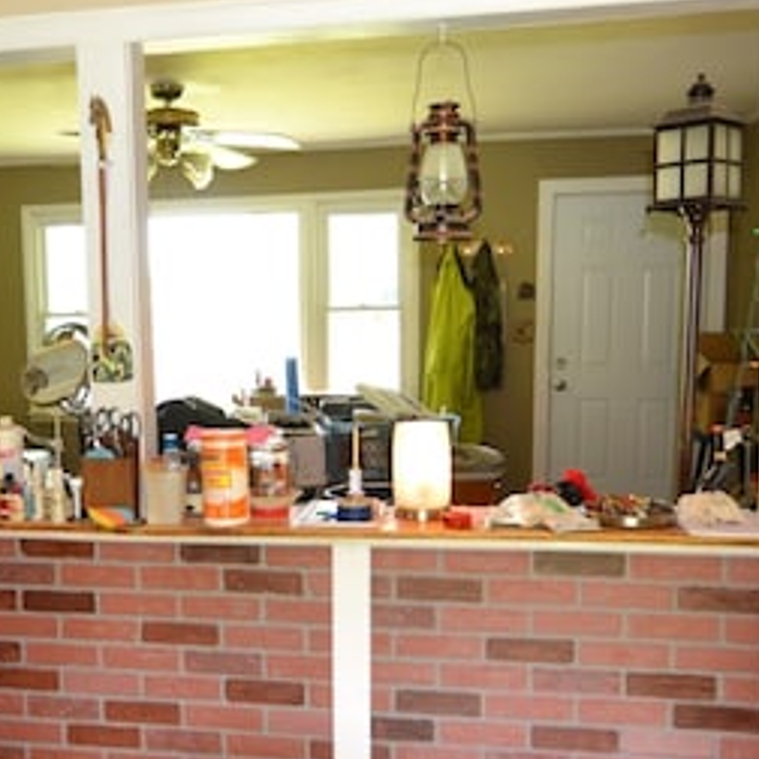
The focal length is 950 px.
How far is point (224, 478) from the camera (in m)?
2.162
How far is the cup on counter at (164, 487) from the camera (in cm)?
219.5
